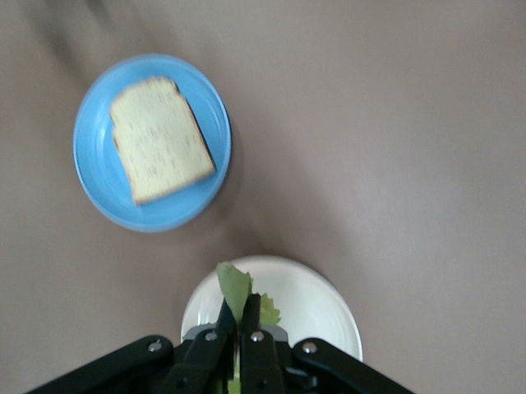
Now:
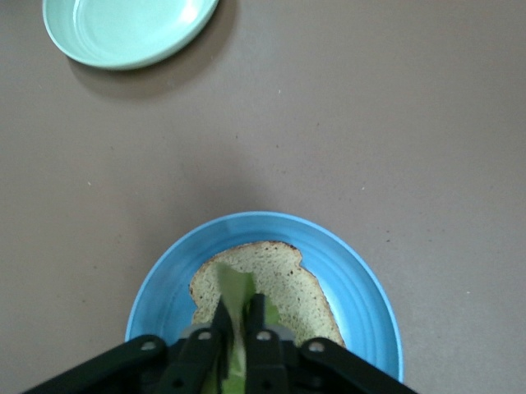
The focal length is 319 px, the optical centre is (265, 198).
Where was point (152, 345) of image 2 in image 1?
on the gripper
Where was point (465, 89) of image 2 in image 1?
out of view
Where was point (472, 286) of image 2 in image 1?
[288, 99]
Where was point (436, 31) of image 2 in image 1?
out of view
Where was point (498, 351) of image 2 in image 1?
[300, 138]
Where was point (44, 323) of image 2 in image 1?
[29, 153]
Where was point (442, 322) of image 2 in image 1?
[269, 124]
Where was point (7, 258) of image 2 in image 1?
out of view
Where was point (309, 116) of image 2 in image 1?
out of view
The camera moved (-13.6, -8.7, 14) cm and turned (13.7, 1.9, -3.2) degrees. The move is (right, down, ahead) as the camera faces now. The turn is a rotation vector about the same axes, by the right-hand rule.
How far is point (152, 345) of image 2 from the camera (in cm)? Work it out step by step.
In image 1: it moves with the camera, so can't triangulate
Depth ≈ 11.0 cm
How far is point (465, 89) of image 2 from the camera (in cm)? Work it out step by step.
In image 1: out of view, so can't triangulate
Depth ≈ 27.2 cm
